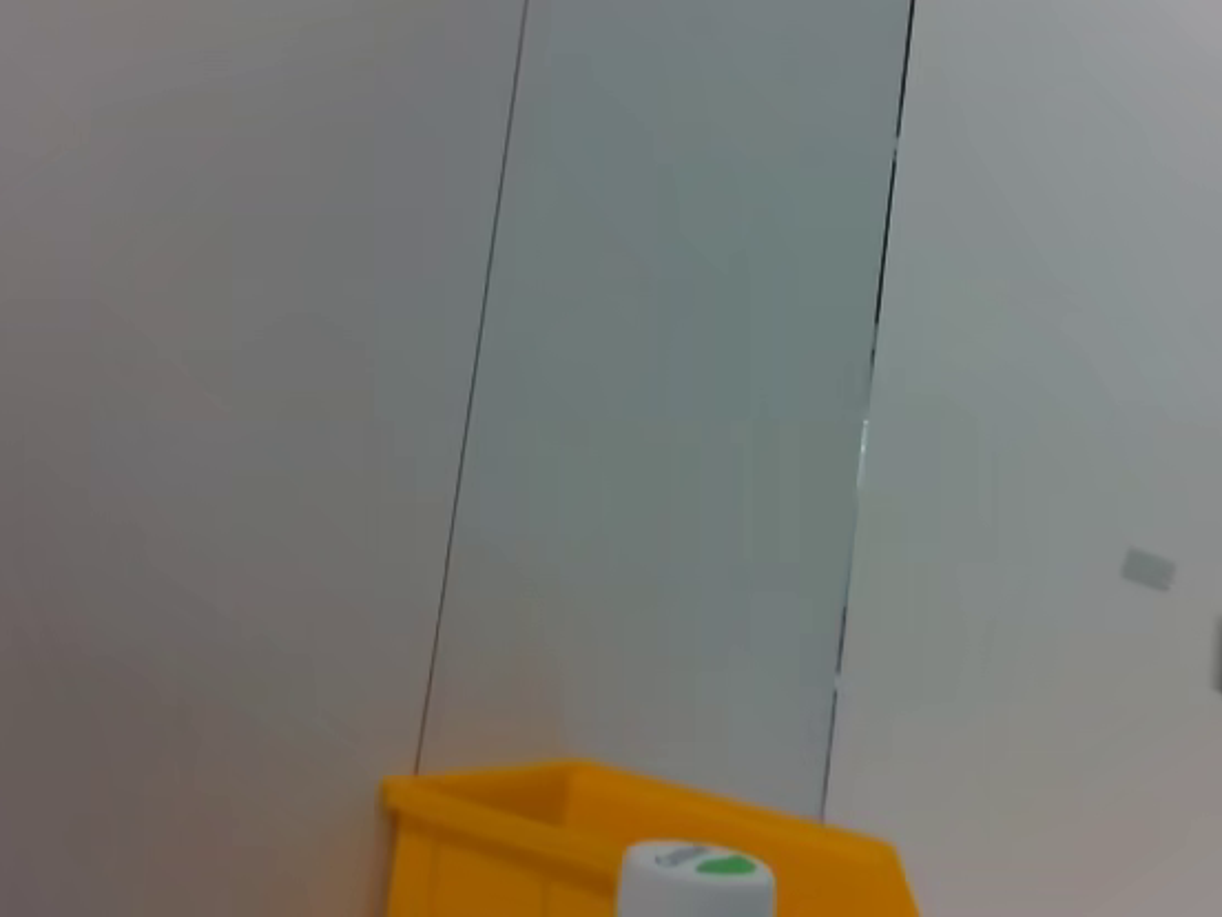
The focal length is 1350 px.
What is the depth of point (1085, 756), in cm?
86.3
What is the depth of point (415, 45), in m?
0.580
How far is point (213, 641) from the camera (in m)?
0.500
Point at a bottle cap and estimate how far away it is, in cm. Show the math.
Location: (700, 880)
Opposite edges: (620, 879), (773, 879)
Span in pixels = 773 - 620 = 153 px
Actual span ≈ 3.1 cm
Distance from the camera = focal length · actual span / span in pixels = 1350 · 3.1 / 153 = 27.4 cm
